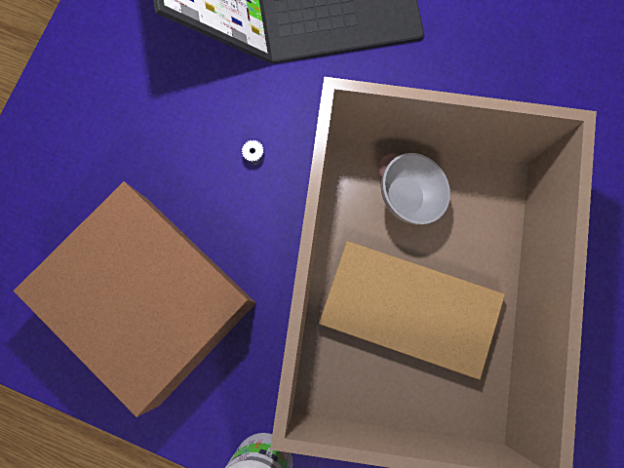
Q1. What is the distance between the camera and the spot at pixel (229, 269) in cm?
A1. 77.2 cm.

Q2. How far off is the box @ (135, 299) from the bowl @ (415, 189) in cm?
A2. 38.1 cm.

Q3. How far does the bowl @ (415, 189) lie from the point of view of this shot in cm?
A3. 75.4 cm.

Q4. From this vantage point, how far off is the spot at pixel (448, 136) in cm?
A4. 72.9 cm.

